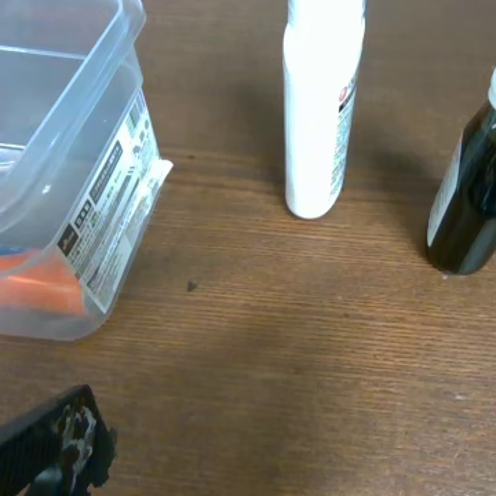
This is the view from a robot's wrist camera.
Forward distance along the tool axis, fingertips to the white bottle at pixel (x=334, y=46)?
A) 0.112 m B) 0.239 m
A)
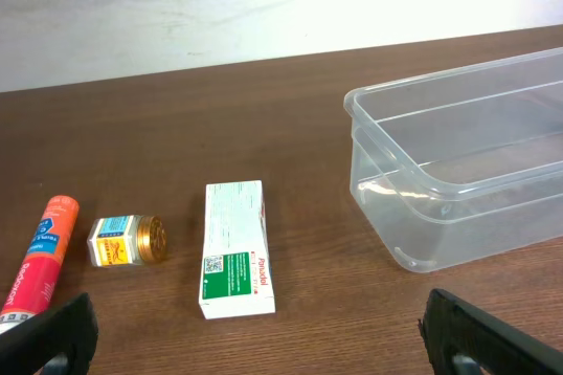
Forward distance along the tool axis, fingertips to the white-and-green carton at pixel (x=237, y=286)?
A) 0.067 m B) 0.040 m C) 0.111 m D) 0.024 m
C)
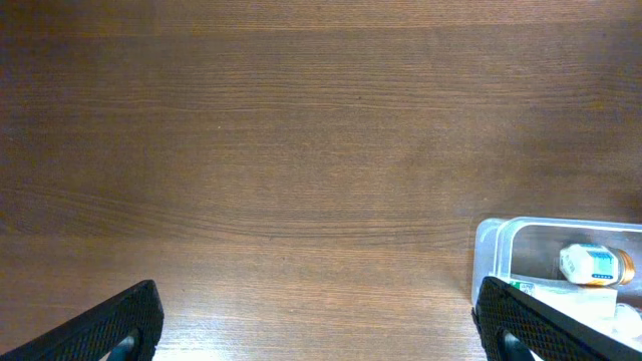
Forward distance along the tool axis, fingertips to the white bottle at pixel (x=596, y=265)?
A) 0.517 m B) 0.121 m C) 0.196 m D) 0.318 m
C)
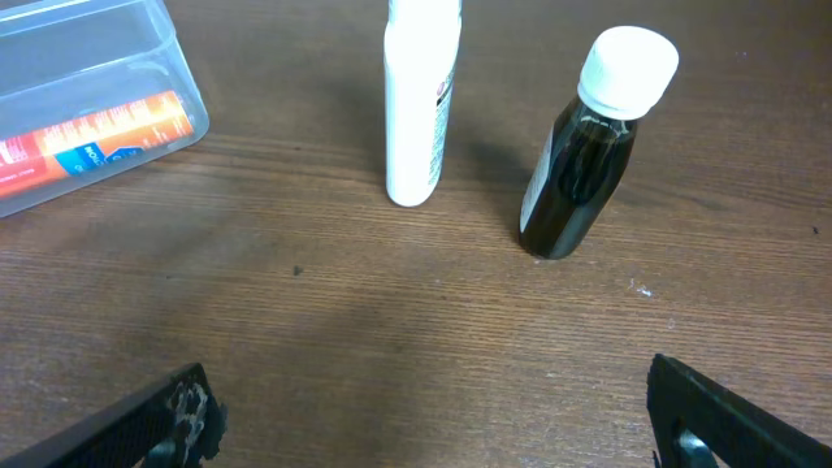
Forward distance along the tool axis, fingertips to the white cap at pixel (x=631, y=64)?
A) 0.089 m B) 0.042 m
A)
